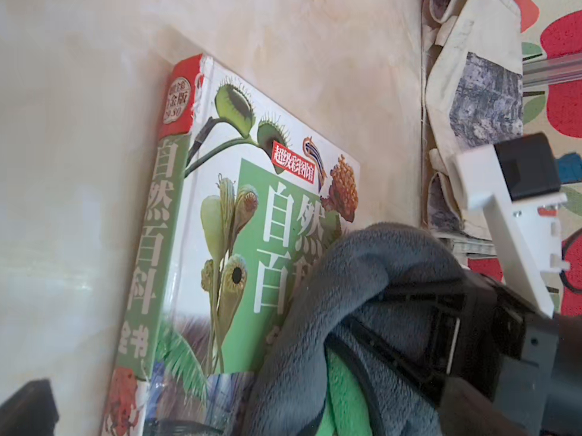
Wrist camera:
- distance from camera to the surface at (455, 147): 57.1 cm
- viewer distance to the surface at (579, 123): 74.9 cm
- sensor-to-surface at (369, 240) distance: 23.4 cm
- the surface at (353, 17) z-depth: 39.2 cm
- the surface at (472, 289) distance from viewpoint: 22.4 cm
